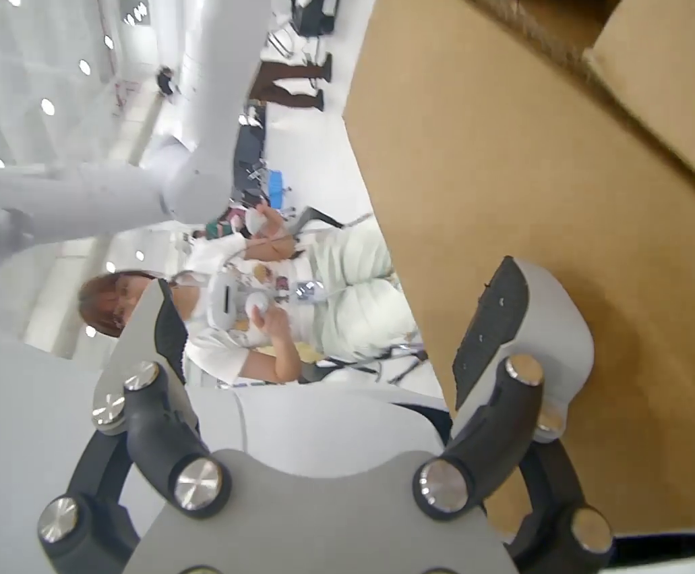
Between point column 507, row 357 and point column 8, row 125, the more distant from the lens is point column 8, row 125.
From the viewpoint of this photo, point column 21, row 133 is 3.85 m away.
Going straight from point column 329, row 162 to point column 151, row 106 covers 4.75 m.
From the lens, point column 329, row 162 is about 2.74 m away.
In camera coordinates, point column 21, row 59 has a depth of 3.59 m.
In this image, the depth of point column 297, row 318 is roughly 0.99 m.
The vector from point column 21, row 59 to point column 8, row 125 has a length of 0.92 m.
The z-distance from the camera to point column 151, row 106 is 5.31 m.
